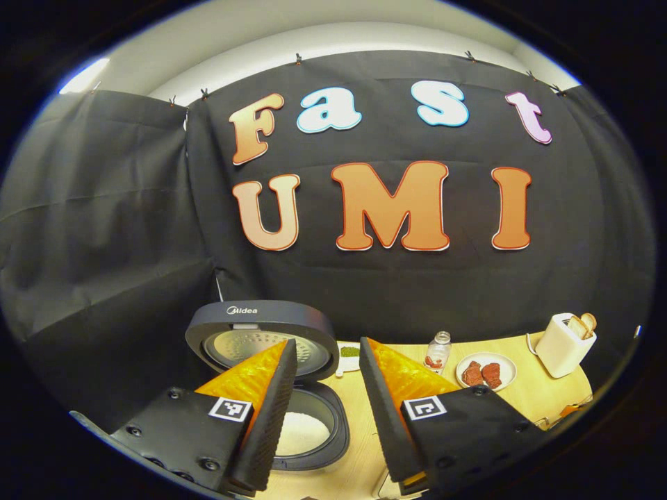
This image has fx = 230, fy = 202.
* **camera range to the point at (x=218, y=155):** 87.8 centimetres
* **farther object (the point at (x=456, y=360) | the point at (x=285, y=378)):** The point at (x=456, y=360)
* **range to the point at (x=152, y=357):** 54.8 centimetres
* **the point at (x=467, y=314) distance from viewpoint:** 62.6 centimetres
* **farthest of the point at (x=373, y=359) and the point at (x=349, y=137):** The point at (x=349, y=137)
